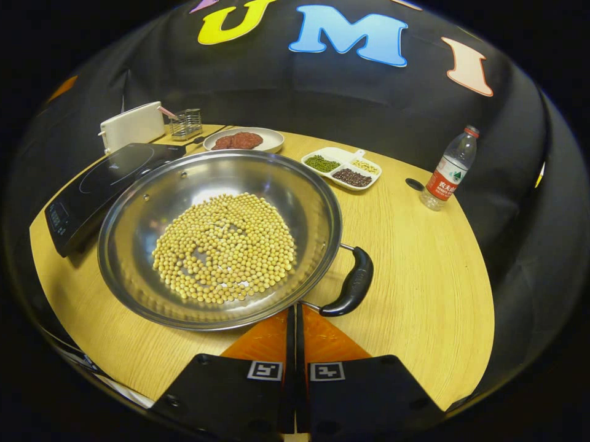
(1) Work out how far pixel (327, 150) is from the camera's viewpoint. [mm]
Solution: 472 mm
(2) With pixel (209, 310) as zero, what's the depth of pixel (338, 107)? [mm]
Solution: 342 mm
(3) Give an estimate of the distance between pixel (338, 107) and pixel (327, 150). [mm]
Solution: 198 mm
(4) How far is pixel (134, 236) away from pixel (209, 310)? [mm]
Solution: 145 mm
(5) need distance pixel (426, 151) to pixel (356, 326)
[mm]
Solution: 610 mm
(6) Depth of pixel (356, 326) from the viewer? [mm]
Solution: 181 mm
(7) Estimate the distance from the camera to pixel (218, 283). [mm]
Solution: 189 mm
